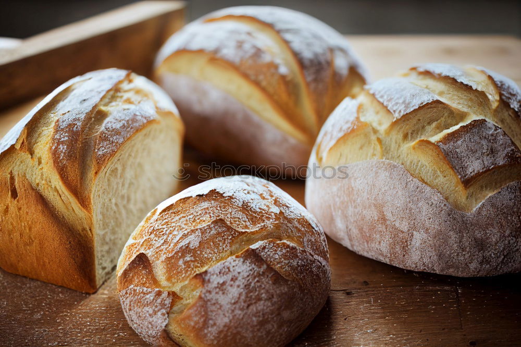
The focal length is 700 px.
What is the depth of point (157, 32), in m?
0.816
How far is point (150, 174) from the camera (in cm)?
59.1
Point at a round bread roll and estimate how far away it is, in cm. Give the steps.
Location: (257, 83)
Edge pixels: (158, 83), (364, 79)
Span in pixels = √((364 − 158)² + (83 − 79)²) = 206 px
Actual span ≈ 19.0 cm
Depth = focal length × actual span ÷ span in pixels = 700 × 19.0 ÷ 206 = 64.6 cm
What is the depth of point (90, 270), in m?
0.514
